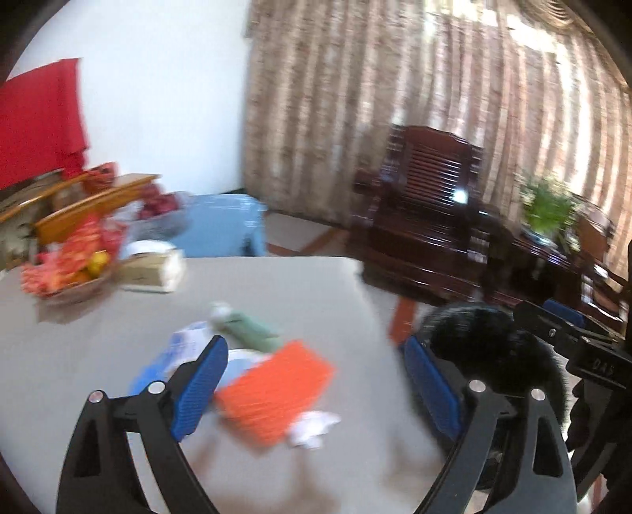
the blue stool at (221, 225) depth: 695 mm.
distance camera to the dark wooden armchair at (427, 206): 1541 mm.
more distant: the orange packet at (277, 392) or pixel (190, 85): Pixel (190, 85).
